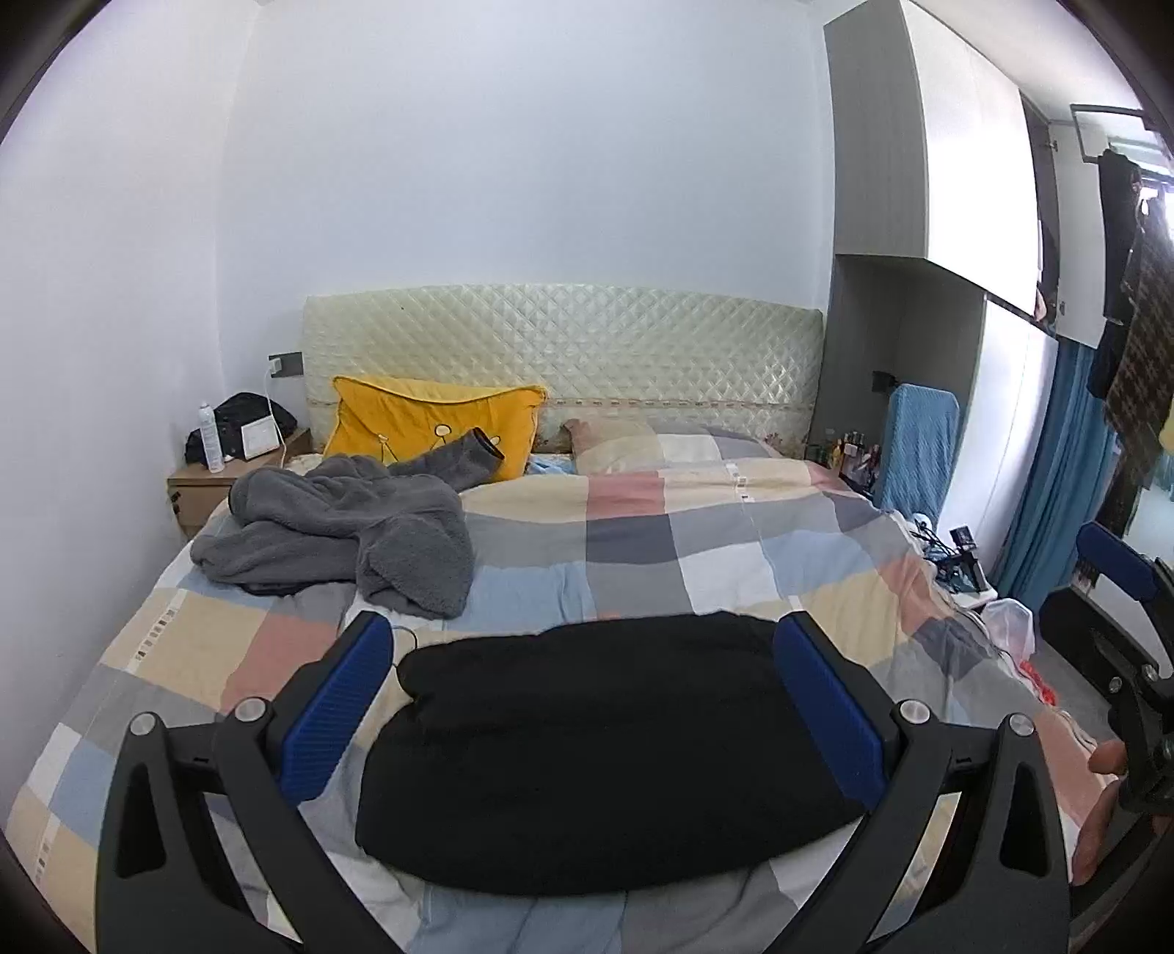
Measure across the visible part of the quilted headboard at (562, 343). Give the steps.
Real span: about 42.5 cm
Edges: (561, 423), (563, 284)
Span in the image = sqrt((563 - 561)^2 + (423 - 284)^2) = 139 px
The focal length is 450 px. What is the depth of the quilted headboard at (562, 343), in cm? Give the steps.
Depth = focal length * real span / span in the image = 450 * 42.5 / 139 = 137.6 cm
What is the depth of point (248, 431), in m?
1.208
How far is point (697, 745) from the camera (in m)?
0.331
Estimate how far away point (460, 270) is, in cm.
127.3
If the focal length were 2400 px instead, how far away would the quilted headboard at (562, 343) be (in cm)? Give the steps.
Depth = focal length * real span / span in the image = 2400 * 42.5 / 139 = 733.8 cm
